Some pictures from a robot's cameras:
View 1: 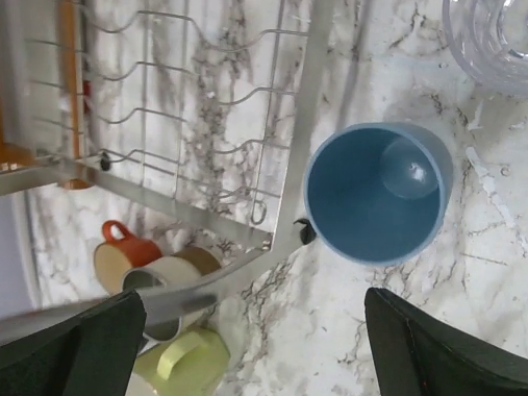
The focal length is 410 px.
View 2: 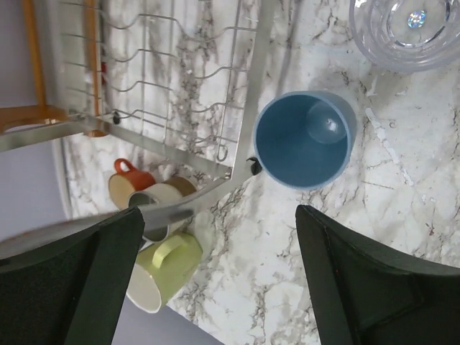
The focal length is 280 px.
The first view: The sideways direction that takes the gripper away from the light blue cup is left.
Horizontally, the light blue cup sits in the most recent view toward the right.
